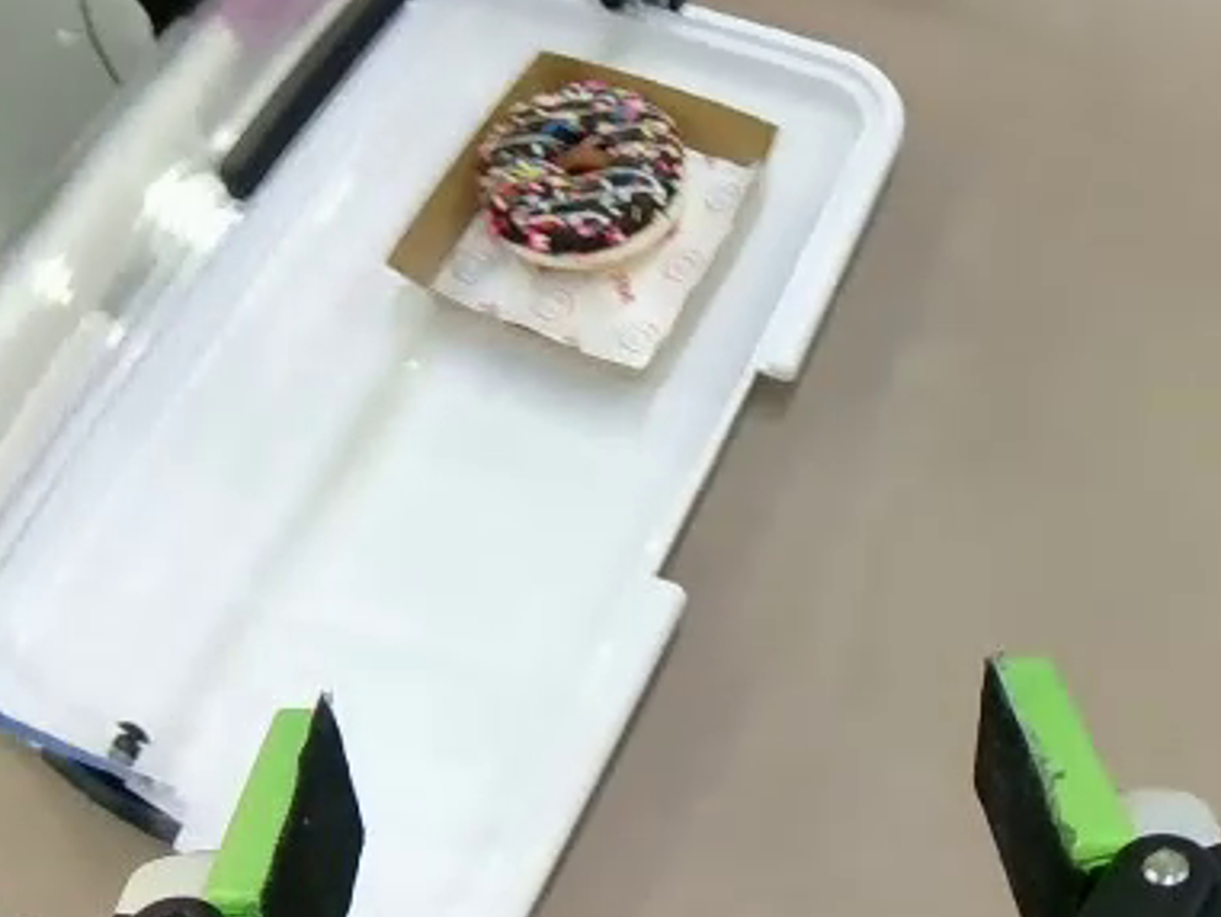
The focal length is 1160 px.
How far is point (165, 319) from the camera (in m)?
0.337
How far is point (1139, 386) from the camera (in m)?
0.483
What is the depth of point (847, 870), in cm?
39.4
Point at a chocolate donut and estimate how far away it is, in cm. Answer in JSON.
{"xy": [584, 161], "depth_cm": 51.0}
